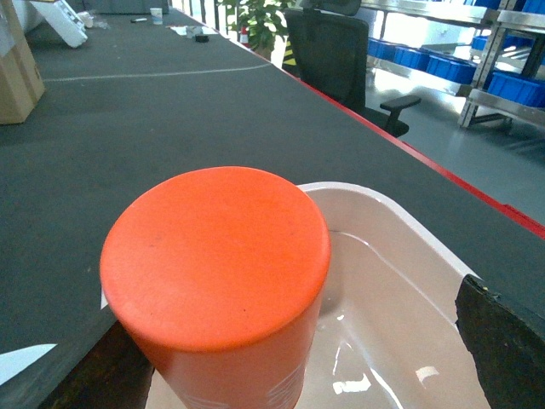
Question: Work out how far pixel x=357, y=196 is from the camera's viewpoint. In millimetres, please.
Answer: 304

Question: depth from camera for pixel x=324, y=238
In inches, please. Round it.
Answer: 3

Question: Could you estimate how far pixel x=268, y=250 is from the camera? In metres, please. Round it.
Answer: 0.07

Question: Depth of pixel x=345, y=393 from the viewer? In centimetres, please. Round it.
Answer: 30

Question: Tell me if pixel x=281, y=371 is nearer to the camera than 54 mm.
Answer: no

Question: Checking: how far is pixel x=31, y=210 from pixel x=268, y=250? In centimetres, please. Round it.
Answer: 58

